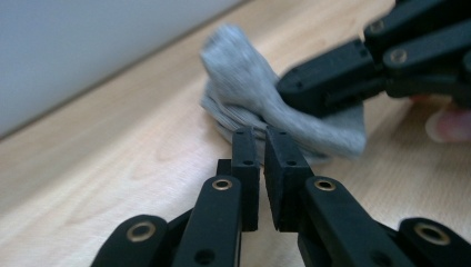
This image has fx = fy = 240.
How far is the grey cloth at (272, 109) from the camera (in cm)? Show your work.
Actual size: about 7.0 cm
Edge pixels: (205, 66), (348, 157)
Apparent size = sqrt((348 - 205)^2 + (157 - 66)^2) = 169 px
Depth = focal length * actual size / apparent size = 240 * 7.0 / 169 = 9.9 cm
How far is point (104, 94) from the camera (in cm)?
15.0
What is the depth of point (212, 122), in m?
0.140
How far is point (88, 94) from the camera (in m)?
0.149
